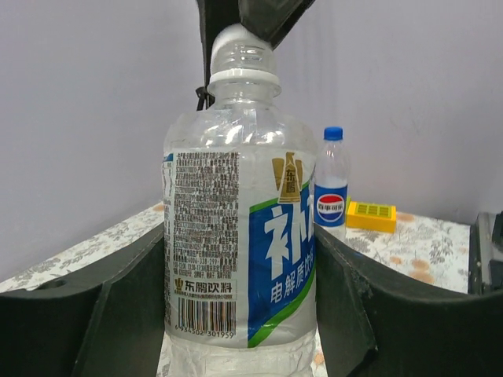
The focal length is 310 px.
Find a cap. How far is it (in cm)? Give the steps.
Location: (244, 56)
Edges: (212, 57), (274, 59)
Apparent size = sqrt((274 - 212)^2 + (59 - 57)^2) = 62 px
Physical size ≈ 2.6 cm
Depth = focal length * physical size / apparent size = 310 * 2.6 / 62 = 13.0 cm
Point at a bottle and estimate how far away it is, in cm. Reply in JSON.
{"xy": [240, 157], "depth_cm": 10.2}
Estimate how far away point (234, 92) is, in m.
0.120
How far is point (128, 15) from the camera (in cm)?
70.4
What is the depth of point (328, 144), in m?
0.512
